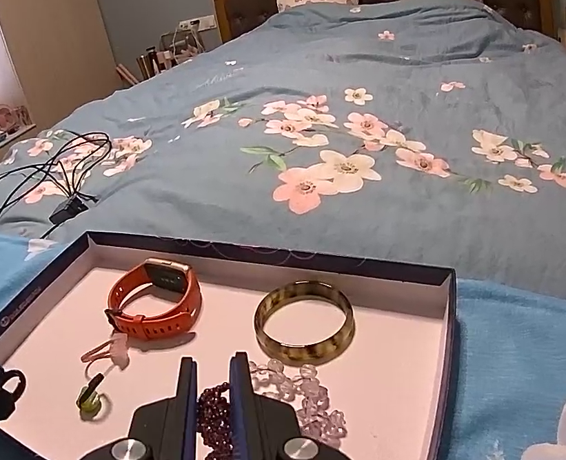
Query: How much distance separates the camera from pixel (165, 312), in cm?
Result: 28.7 centimeters.
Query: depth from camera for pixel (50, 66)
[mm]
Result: 2203 millimeters.
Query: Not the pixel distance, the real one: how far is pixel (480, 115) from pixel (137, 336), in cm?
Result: 80.8 centimeters.
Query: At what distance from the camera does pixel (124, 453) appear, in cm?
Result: 7.0 centimeters.
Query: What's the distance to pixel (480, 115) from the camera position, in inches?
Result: 31.5 inches.
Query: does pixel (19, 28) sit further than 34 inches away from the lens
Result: Yes.
